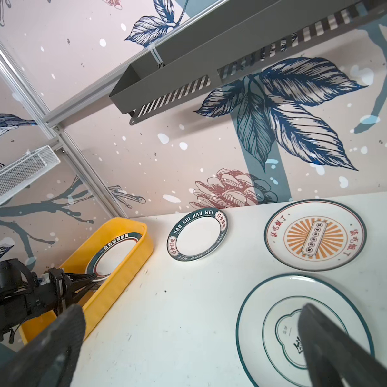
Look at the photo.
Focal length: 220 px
Input: what in-plane offset gets the end effector aligned with the emblem plate at [268, 318] in the wrist cam view
Output: right by 0.131 meters, down by 0.256 meters
Input: Left or right of the claw is the sunburst plate at [316, 235]?
Output: right
Input: Guess how far the sunburst plate at [316, 235] is from the lens.
Output: 0.438 meters
Input: Along the tool's pointing axis, how far past the tip is the emblem plate at [268, 318]?
Output: 0.171 meters
